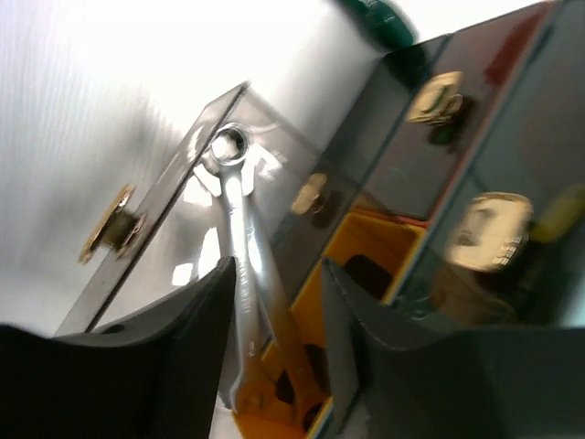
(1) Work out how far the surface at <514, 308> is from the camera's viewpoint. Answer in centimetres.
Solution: Looks like 14.7 cm.
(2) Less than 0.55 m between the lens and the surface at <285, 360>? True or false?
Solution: True
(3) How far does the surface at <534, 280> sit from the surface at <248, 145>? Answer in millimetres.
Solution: Close to 152 mm.
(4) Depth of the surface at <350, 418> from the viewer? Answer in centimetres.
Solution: Looks like 6.8 cm.
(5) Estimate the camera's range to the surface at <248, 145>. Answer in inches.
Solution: Approximately 7.9 in.
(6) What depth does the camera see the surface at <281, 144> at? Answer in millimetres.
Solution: Roughly 317 mm from the viewpoint.
